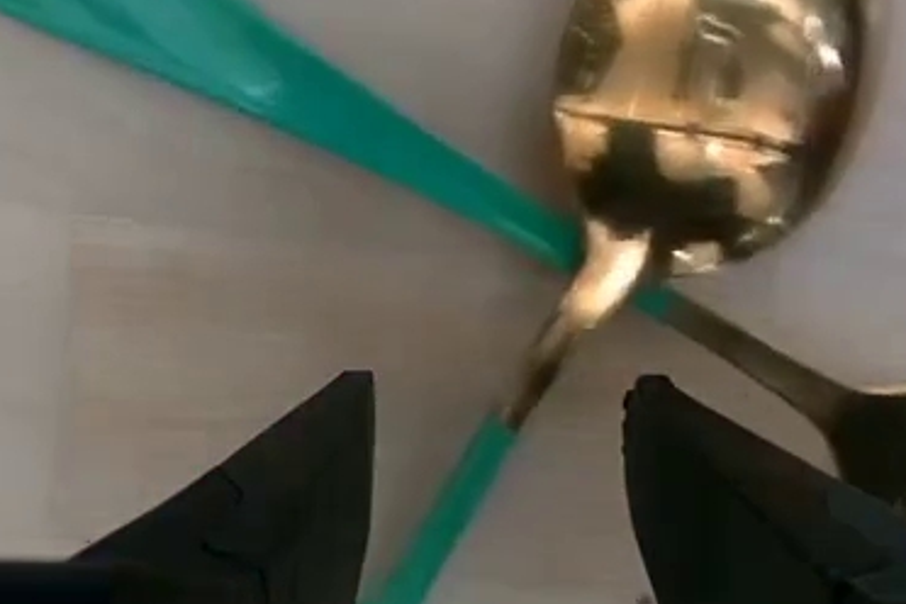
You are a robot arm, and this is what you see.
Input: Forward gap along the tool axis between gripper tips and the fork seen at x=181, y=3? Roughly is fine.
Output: 1 centimeter.
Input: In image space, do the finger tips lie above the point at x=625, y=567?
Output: Yes.
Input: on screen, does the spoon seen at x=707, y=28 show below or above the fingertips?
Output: The spoon seen at x=707, y=28 appears above the fingertips in the picture.
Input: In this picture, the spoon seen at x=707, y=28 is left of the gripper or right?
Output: Right.
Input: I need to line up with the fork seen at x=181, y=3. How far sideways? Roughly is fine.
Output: Left 4 centimeters.
